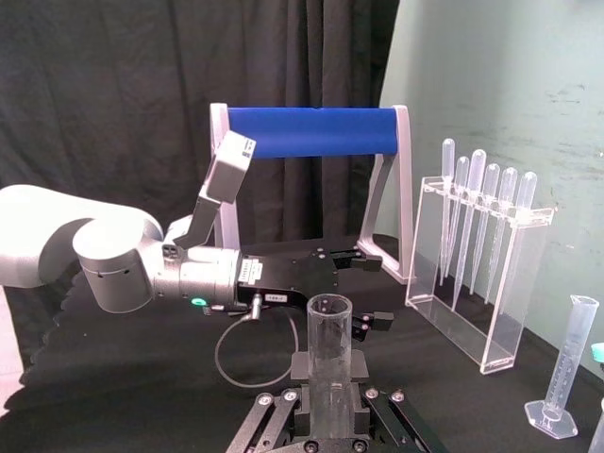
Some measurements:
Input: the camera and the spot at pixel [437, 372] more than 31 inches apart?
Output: no
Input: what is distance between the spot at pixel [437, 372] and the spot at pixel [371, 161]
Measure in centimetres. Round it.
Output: 63 centimetres
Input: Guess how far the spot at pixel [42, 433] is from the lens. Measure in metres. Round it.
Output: 0.35 metres
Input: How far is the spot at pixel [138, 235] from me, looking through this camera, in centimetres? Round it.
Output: 34 centimetres
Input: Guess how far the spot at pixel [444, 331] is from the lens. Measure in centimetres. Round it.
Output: 49 centimetres
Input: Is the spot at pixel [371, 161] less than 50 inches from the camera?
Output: yes
